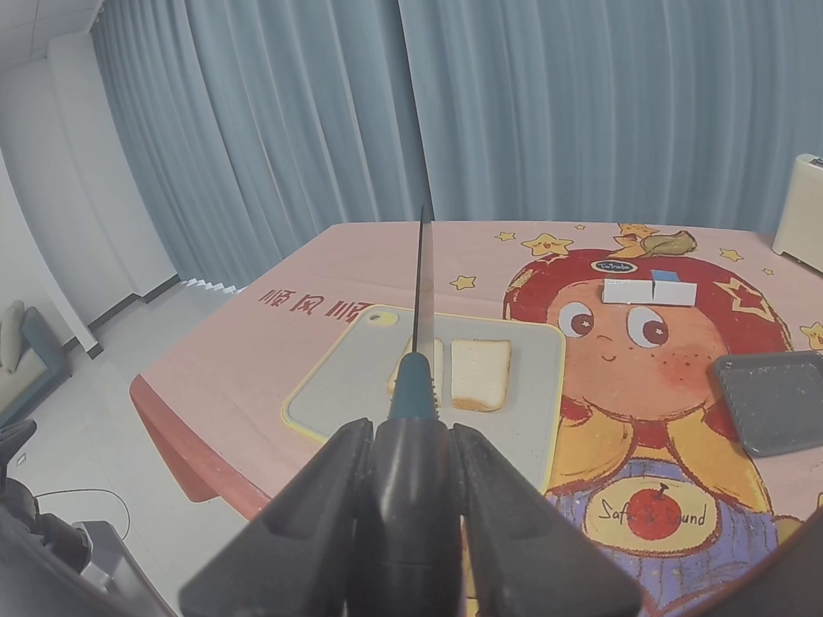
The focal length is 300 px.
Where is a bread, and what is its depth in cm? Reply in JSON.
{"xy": [481, 363], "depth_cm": 28.2}
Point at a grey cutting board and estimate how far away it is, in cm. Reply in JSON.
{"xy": [345, 388], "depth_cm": 29.8}
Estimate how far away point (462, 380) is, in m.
0.273
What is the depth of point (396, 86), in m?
0.969
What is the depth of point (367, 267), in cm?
53.2
